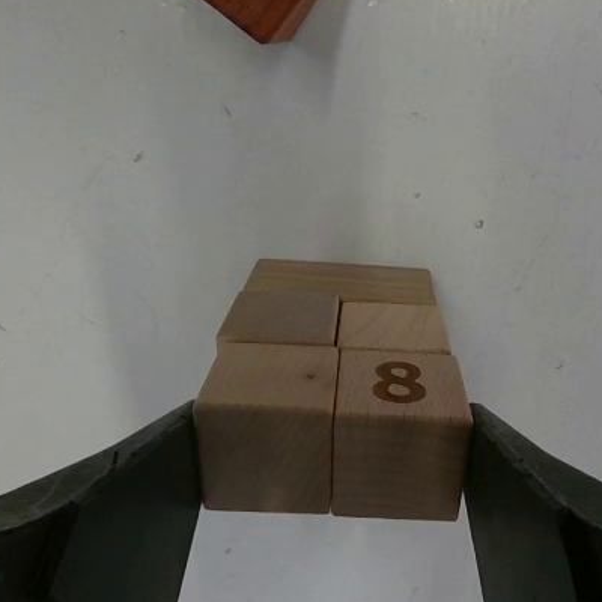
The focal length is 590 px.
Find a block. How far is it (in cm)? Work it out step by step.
Pixel: (264, 402)
Edges: (261, 510), (267, 344)
Span in pixels = sqrt((267 - 261)^2 + (510 - 344)^2) = 166 px
Actual span: about 3.9 cm
Depth = focal length * actual span / span in pixels = 590 * 3.9 / 166 = 13.9 cm
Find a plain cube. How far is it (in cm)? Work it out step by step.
Pixel: (370, 327)
Edges: (341, 324), (445, 330)
Span in pixels = sqrt((445 - 341)^2 + (330 - 324)^2) = 104 px
Actual span: about 2.8 cm
Depth = focal length * actual span / span in pixels = 590 * 2.8 / 104 = 15.9 cm
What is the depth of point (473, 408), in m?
0.14
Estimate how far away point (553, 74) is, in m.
0.17
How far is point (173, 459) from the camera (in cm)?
12.0
